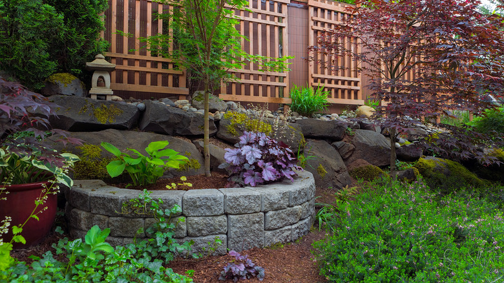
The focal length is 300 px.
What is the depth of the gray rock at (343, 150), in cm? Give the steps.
Edges: (335, 141), (348, 157)
Actual span ≈ 32.1 cm
Span in pixels = √((348 − 335)² + (157 − 141)²) = 21 px
Depth = focal length × actual span ÷ span in pixels = 300 × 32.1 ÷ 21 = 458.6 cm
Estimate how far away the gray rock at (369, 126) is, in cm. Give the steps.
Edges: (358, 122), (380, 127)
Actual span ≈ 39.2 cm
Span in pixels = √((380 − 358)² + (127 − 122)²) = 23 px
Depth = focal length × actual span ÷ span in pixels = 300 × 39.2 ÷ 23 = 511.3 cm
